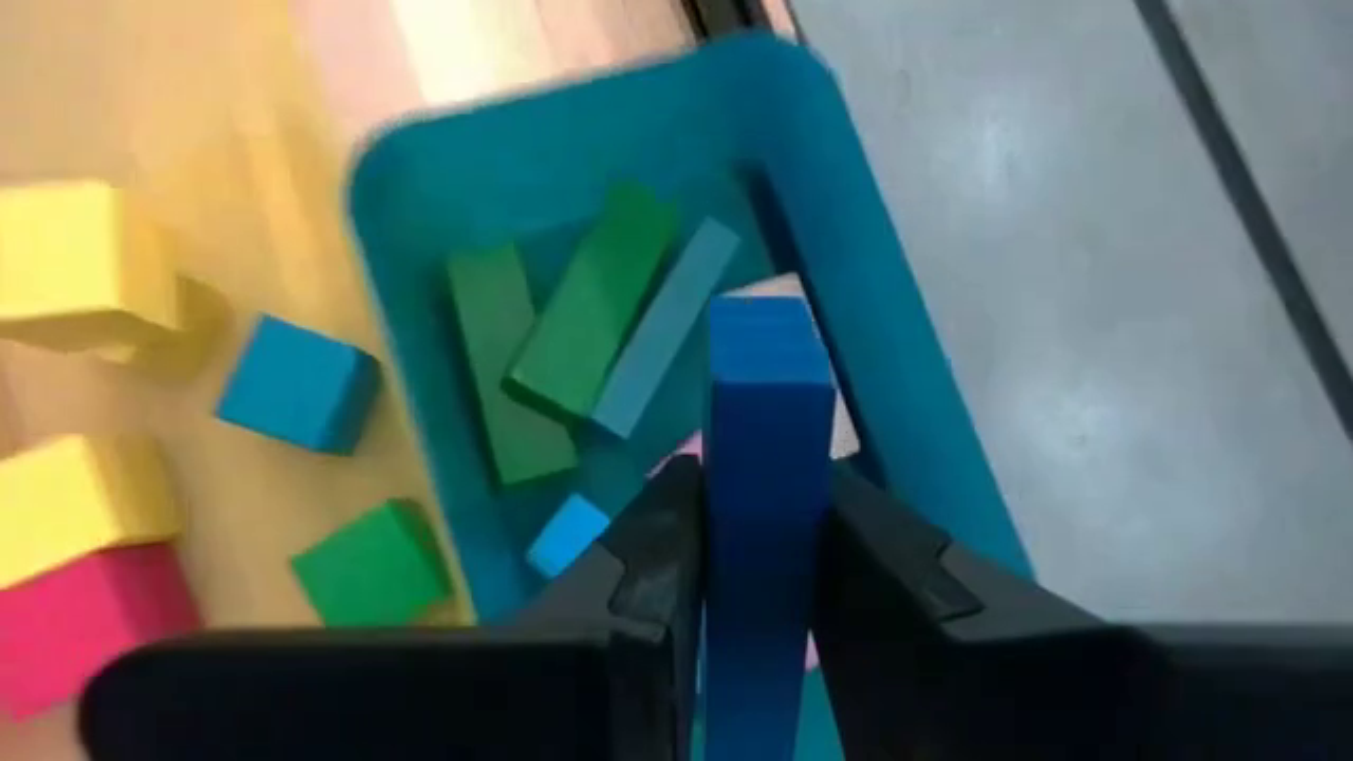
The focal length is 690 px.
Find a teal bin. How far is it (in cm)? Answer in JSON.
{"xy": [715, 125], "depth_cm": 20.7}
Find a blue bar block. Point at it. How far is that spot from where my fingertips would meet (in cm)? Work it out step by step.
Where the fingertips would meet: pixel (739, 499), depth ≈ 10.9 cm
Blue bar block: pixel (772, 394), depth ≈ 7.5 cm
Forward = object depth − fingertip depth = 7.5 − 10.9 = -3.4 cm
Right of the fingertips ≈ 0.0 cm
Down from the fingertips ≈ -1.7 cm
Total distance = √(forward² + right² + down²) = √((-3.4)² + 0.0² + (-1.7)²) = 3.8 cm
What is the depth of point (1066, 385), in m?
1.176
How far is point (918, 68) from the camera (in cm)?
123.3
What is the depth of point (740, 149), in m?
0.222
